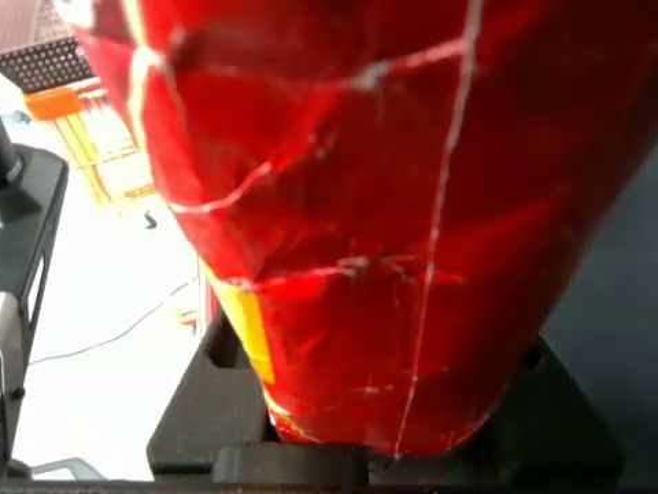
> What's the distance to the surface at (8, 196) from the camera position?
0.387 m
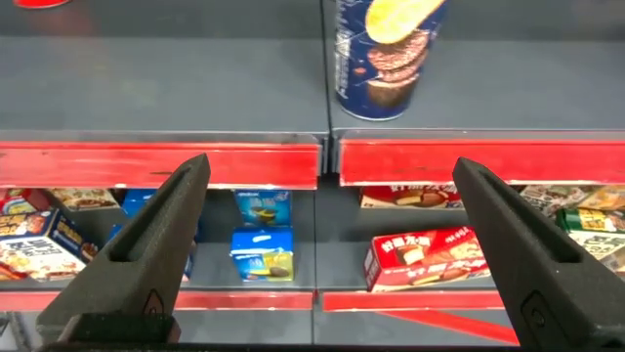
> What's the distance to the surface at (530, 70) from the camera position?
0.293 m
